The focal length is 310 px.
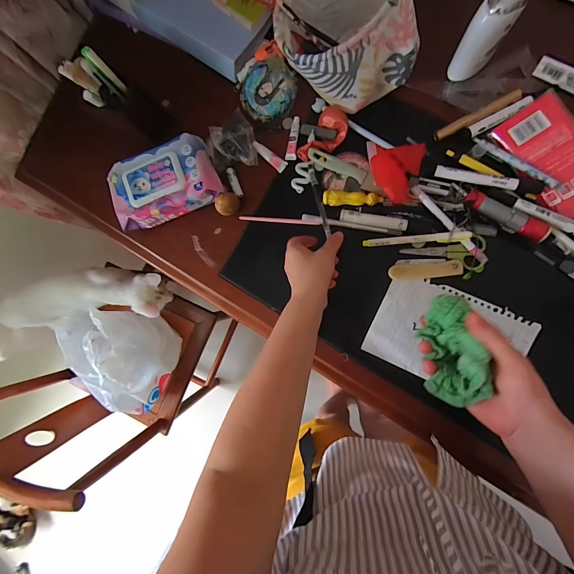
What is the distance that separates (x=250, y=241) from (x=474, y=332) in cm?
35.4

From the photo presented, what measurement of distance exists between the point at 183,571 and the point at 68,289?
26.76 inches

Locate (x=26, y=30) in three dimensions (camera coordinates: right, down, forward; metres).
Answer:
(-0.383, -0.376, 0.460)

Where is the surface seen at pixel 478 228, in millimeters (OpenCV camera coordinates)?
(275, -85, 450)

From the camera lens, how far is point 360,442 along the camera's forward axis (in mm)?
427

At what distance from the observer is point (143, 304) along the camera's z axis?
66.8cm

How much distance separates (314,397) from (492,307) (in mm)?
811

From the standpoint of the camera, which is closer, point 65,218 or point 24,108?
point 24,108

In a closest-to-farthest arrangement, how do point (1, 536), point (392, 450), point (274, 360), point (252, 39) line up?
point (274, 360)
point (392, 450)
point (252, 39)
point (1, 536)

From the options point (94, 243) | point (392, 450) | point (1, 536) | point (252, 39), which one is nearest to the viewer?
point (392, 450)

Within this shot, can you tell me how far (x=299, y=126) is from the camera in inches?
19.39

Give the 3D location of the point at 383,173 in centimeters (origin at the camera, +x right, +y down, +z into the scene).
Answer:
(13.5, -15.8, 43.7)

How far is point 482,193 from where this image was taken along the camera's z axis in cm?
43.7

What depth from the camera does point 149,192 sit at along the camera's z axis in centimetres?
48.0

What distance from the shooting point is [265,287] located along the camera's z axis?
54.0 centimetres

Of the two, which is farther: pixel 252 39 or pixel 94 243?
pixel 94 243

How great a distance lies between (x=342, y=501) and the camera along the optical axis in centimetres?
32.0

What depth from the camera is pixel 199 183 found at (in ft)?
1.54

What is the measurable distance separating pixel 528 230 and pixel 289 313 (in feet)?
1.13

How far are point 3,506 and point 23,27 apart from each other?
1.70 m

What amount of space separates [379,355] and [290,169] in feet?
1.06

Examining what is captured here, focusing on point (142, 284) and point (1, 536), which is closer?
point (142, 284)

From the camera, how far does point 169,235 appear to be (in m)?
0.53
